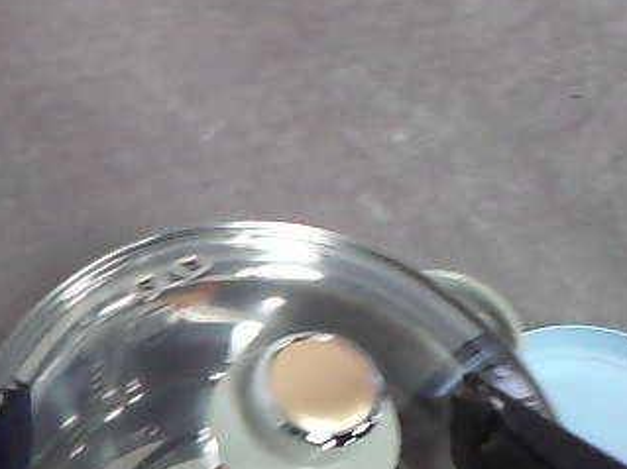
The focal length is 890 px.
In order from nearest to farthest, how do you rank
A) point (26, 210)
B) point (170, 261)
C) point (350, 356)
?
point (350, 356) < point (170, 261) < point (26, 210)

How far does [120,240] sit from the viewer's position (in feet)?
1.933

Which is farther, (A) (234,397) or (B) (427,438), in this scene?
(B) (427,438)

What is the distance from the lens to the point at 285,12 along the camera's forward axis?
2.680 feet

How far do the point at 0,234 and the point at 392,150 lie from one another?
12.23 inches

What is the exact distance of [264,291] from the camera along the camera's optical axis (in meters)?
0.426

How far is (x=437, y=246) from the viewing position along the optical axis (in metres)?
0.653

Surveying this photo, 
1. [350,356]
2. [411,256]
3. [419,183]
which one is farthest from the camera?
[419,183]

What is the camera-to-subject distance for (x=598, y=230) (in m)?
0.702

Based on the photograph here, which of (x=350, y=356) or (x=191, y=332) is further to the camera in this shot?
(x=191, y=332)

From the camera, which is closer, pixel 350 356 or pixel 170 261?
pixel 350 356

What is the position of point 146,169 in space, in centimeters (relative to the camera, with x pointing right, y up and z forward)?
(-12.1, 4.7, 64.0)

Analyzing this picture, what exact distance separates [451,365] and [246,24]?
0.460 metres

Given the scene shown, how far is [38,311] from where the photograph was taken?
37.1 cm

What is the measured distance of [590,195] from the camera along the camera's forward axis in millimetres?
727

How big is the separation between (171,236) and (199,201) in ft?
0.741

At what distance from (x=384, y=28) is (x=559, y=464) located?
0.763 metres

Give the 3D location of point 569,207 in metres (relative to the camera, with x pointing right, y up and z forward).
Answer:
(0.198, 0.022, 0.713)

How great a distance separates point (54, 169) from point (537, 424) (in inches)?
21.75

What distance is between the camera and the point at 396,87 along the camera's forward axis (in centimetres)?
77.5

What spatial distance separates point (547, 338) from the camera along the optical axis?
59.0cm

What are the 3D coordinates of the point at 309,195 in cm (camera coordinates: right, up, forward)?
(-0.3, 2.9, 66.0)
